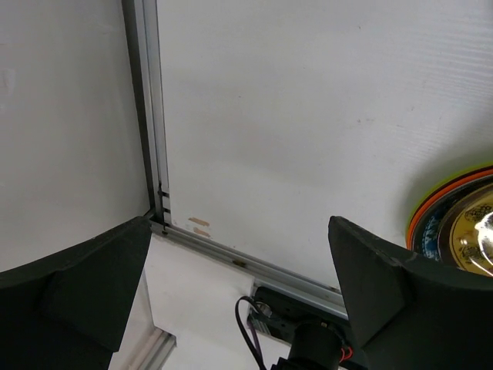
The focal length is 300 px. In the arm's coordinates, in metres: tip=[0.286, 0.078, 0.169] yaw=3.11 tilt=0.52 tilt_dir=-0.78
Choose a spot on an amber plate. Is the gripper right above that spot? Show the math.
Amber plate: pixel (471, 241)
Going straight down, the gripper lands at: (309, 125)
Gap right in the image: about 0.145 m
Gap up in the image: about -0.071 m
Image right, in the arm's axes = (cos(yaw), sin(yaw)) = (cos(3.11), sin(3.11)) = (-1.000, 0.032)
Image up, in the arm's axes = (-sin(yaw), cos(yaw)) = (-0.032, -1.000)
Move = gap right * image right + gap up * image up = 0.145 * (-1.000, 0.032) + (-0.071) * (-0.032, -1.000) = (-0.143, 0.076) m
Goal = tip + move = (0.286, 0.078) + (-0.143, 0.076) = (0.143, 0.154) m
Distance to move = sqrt((-0.143)^2 + 0.076^2) = 0.162 m
Lined up (within 0.02 m)? 0.162 >= 0.02, so no
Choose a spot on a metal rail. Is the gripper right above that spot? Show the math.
Metal rail: pixel (231, 258)
Going straight down, the gripper lands at: (309, 125)
Gap right in the image: about -0.091 m
Gap up in the image: about -0.204 m
Image right, in the arm's axes = (cos(yaw), sin(yaw)) = (cos(3.11), sin(3.11)) = (-1.000, 0.032)
Image up, in the arm's axes = (-sin(yaw), cos(yaw)) = (-0.032, -1.000)
Move = gap right * image right + gap up * image up = -0.091 * (-1.000, 0.032) + (-0.204) * (-0.032, -1.000) = (0.098, 0.201) m
Goal = tip + move = (0.286, 0.078) + (0.098, 0.201) = (0.384, 0.279) m
Distance to move = sqrt(0.098^2 + 0.201^2) = 0.224 m
Lined up (within 0.02 m)? 0.224 >= 0.02, so no
